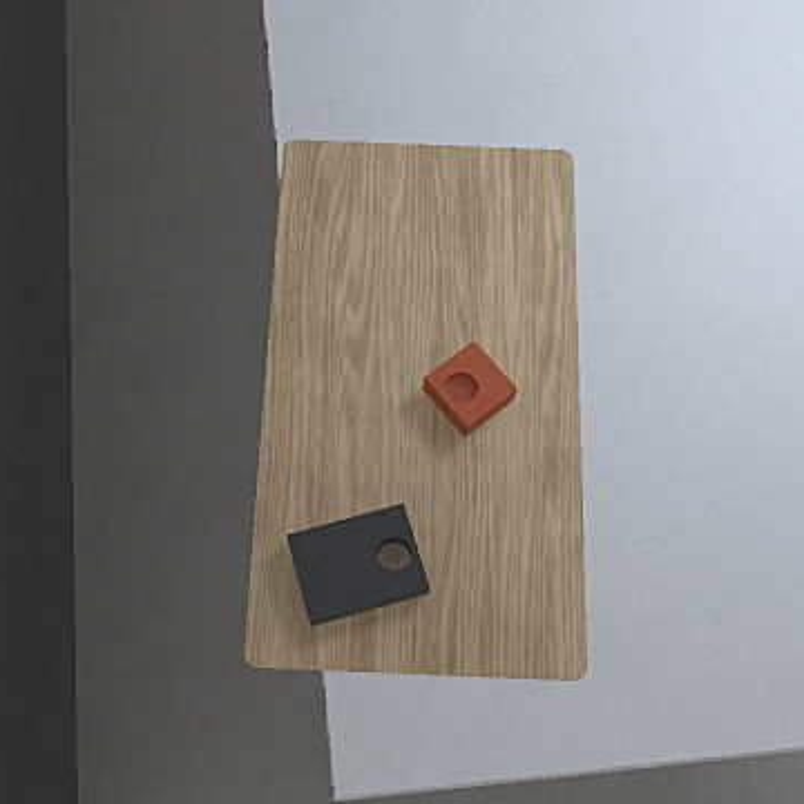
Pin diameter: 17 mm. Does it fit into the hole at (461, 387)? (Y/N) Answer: Y
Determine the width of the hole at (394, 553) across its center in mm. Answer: 31
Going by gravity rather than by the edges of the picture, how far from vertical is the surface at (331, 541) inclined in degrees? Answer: 90
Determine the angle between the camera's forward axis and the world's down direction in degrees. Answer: 22
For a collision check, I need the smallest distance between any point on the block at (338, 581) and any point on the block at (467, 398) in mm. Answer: 92
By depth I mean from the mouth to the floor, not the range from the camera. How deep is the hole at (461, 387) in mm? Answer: 9
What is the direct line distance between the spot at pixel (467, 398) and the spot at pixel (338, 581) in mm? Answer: 211
